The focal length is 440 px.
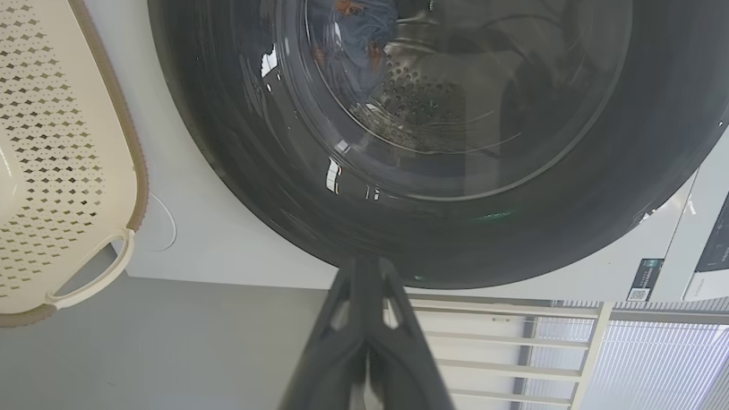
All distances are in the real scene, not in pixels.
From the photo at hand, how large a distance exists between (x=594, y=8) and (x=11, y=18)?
51.4 cm

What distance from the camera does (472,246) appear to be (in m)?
0.420

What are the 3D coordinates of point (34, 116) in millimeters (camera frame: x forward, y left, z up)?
(438, 333, 89)

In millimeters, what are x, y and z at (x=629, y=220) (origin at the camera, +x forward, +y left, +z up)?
(374, -231, -14)

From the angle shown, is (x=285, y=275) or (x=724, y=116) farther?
(x=285, y=275)

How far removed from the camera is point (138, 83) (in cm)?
43.1

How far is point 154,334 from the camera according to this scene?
0.686 metres

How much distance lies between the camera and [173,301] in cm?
74.1

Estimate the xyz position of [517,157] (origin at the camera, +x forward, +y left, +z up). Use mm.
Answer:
(421, -149, 46)

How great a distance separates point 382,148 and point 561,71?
0.184 metres

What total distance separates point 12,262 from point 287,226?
9.60 inches

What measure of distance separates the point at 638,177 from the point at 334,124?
0.920ft

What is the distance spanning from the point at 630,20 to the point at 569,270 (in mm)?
250

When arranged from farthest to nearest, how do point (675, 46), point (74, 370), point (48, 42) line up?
point (74, 370) > point (48, 42) > point (675, 46)

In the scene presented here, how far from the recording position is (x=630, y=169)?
14.05 inches

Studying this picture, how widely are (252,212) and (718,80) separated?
41.6 centimetres

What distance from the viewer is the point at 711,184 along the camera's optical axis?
37.5 centimetres

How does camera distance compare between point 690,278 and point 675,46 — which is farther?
point 690,278

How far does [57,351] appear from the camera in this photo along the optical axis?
0.510 m

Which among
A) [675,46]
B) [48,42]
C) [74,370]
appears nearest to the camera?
[675,46]

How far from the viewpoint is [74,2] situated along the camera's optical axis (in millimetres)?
380

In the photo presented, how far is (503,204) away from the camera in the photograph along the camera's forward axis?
0.412 metres

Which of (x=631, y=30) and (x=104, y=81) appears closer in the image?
(x=631, y=30)
